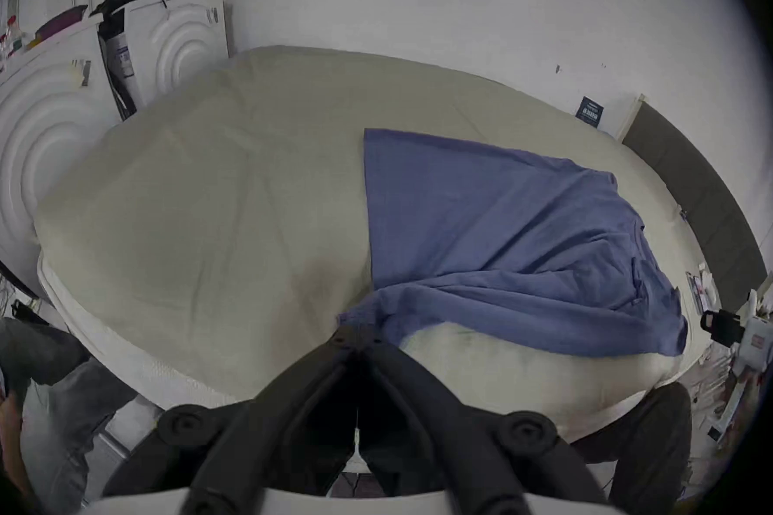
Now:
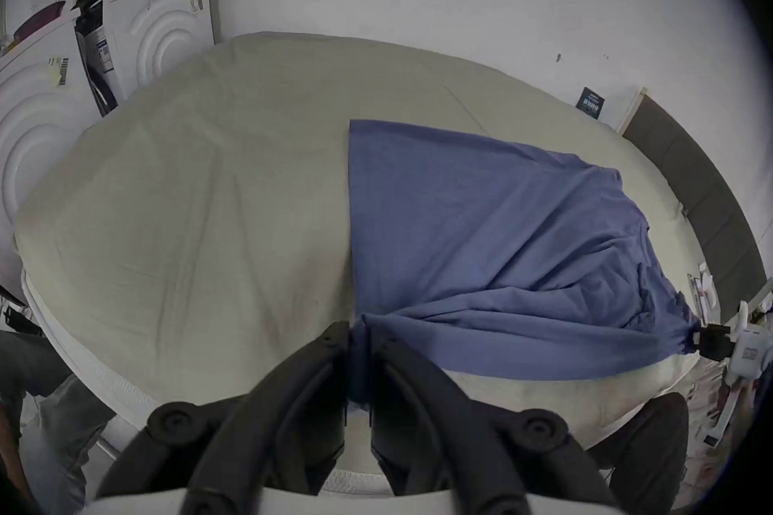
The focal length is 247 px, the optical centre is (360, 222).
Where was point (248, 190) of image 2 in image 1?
[278, 187]
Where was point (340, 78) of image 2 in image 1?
[353, 91]
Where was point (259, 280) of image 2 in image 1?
[290, 261]
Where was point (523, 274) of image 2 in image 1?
[516, 259]
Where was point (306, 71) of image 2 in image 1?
[321, 85]
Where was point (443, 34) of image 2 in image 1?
[447, 48]
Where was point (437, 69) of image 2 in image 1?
[442, 83]
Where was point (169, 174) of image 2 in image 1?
[200, 172]
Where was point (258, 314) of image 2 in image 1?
[290, 289]
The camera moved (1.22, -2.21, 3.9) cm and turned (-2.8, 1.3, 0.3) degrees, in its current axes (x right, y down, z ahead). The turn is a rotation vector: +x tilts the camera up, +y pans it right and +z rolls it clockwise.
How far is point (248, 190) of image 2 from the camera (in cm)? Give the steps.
Same point in image 1: (278, 187)
Lens distortion: too large to triangulate
Depth by eye ≈ 24.7 cm
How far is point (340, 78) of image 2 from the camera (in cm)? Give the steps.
Same point in image 1: (353, 91)
Lens distortion: too large to triangulate
Depth by eye ≈ 45.7 cm
